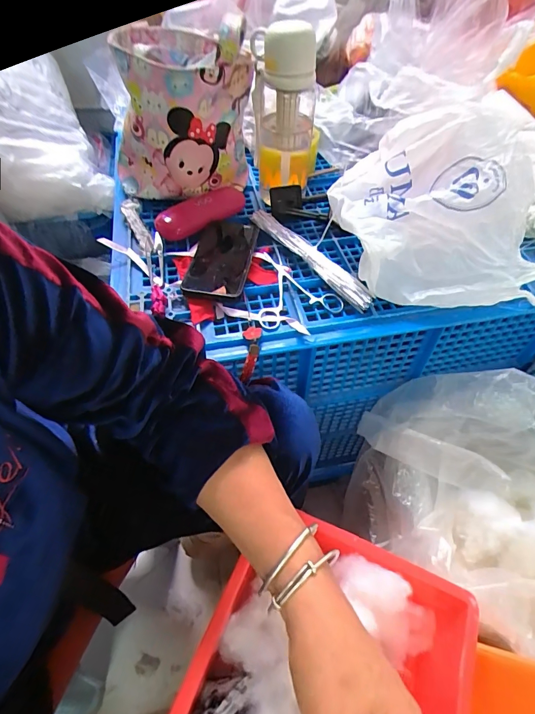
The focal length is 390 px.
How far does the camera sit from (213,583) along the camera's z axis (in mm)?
752

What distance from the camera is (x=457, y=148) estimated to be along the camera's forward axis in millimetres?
450

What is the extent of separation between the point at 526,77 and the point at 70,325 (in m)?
0.96

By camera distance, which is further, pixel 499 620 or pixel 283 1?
pixel 283 1

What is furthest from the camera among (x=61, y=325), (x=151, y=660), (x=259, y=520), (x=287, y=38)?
(x=151, y=660)

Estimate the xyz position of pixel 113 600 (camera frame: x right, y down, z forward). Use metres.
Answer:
(-0.190, 0.300, 0.478)

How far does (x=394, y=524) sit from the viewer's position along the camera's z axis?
54.1 cm

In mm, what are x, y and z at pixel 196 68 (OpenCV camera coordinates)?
(-89, -361, 486)

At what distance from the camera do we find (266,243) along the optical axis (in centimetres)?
59.7

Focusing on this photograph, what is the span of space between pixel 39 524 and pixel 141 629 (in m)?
0.55

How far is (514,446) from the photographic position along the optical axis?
0.51 meters

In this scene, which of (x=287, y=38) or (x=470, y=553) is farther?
(x=470, y=553)

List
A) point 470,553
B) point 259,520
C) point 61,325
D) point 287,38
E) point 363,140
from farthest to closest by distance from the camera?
point 363,140
point 470,553
point 287,38
point 259,520
point 61,325

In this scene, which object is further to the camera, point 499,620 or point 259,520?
point 499,620

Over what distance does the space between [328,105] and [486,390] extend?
0.55 metres

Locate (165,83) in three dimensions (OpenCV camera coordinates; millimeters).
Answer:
(-127, -341, 483)

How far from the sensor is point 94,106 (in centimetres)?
93.2

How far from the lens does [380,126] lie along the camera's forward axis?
0.58 meters

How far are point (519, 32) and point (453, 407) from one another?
42.1 centimetres

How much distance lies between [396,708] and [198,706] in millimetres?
257

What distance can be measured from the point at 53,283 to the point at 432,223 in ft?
1.37

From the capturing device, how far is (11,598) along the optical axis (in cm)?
30.1

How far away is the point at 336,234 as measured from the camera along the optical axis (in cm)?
59.6
